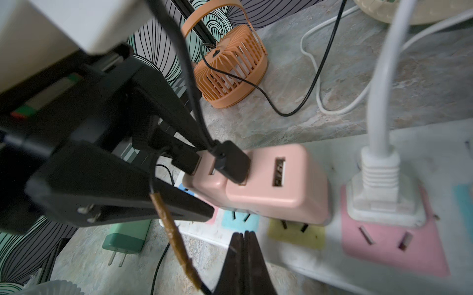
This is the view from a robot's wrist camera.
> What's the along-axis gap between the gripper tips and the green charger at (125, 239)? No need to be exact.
The green charger at (125, 239) is 8 cm ahead.
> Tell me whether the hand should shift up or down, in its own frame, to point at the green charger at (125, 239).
Shift down.
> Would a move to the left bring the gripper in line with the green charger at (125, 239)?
Yes.
